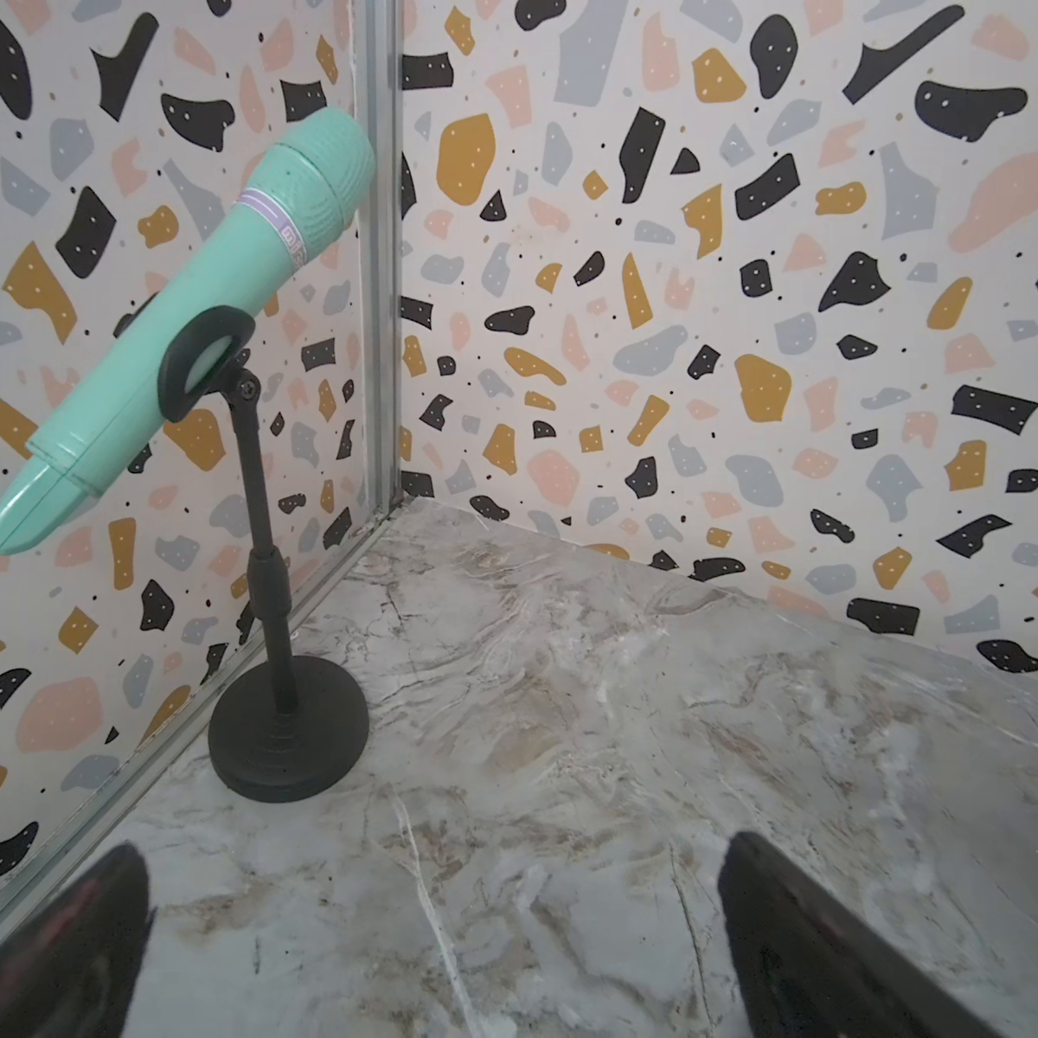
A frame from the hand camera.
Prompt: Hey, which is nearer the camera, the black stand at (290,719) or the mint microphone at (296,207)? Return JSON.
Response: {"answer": "mint microphone"}

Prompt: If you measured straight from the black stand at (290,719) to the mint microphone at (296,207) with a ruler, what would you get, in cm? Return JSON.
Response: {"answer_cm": 30.5}

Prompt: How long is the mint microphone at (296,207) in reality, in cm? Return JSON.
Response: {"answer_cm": 22.6}

